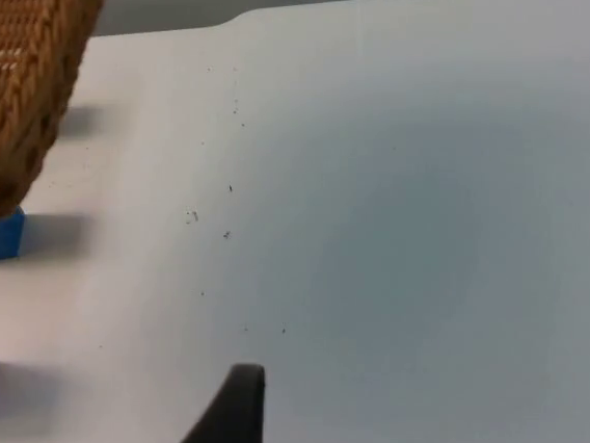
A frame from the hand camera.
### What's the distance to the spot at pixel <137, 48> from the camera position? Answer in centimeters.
72.3 cm

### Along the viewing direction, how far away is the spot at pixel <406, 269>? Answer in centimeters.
48.7 cm

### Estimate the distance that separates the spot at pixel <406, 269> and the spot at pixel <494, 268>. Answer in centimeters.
6.6 cm

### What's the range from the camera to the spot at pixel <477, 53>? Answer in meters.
0.669 m

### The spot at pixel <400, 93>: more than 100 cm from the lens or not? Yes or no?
no

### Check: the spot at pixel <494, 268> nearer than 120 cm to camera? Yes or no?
yes

